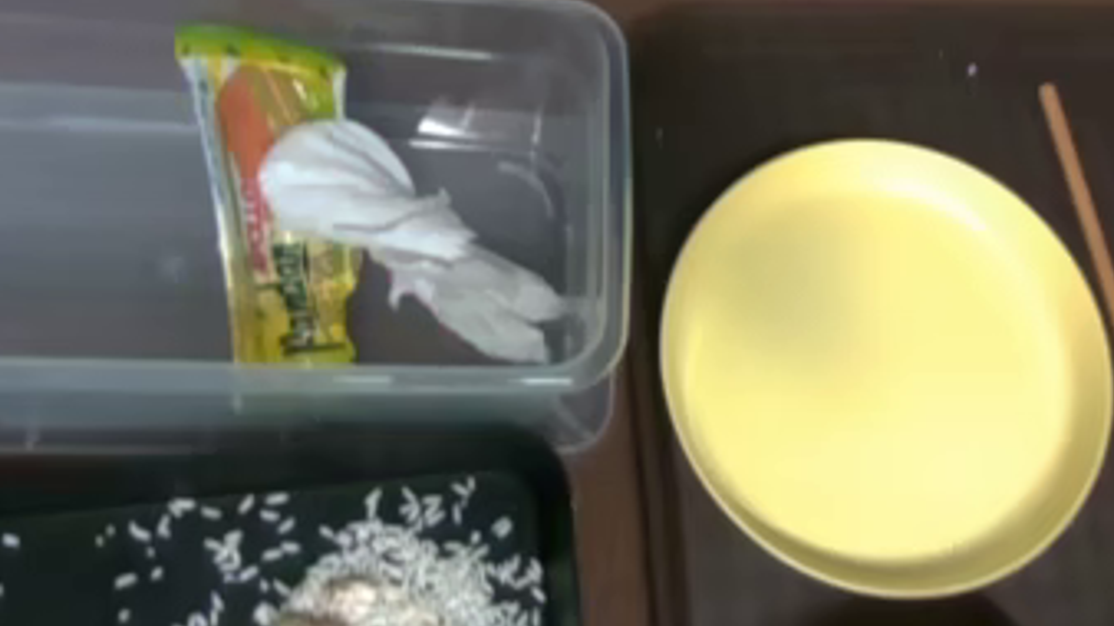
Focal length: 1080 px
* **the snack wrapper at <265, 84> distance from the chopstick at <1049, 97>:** 333 mm.
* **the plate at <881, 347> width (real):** 184 mm.
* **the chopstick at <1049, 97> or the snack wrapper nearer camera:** The snack wrapper.
